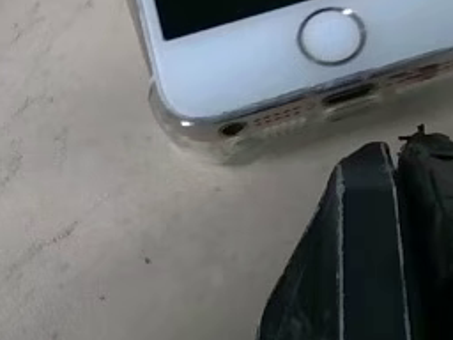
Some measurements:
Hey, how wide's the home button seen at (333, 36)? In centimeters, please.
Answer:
My estimate is 1.0 cm.
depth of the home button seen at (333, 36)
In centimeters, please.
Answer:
Its depth is about 10.9 cm.
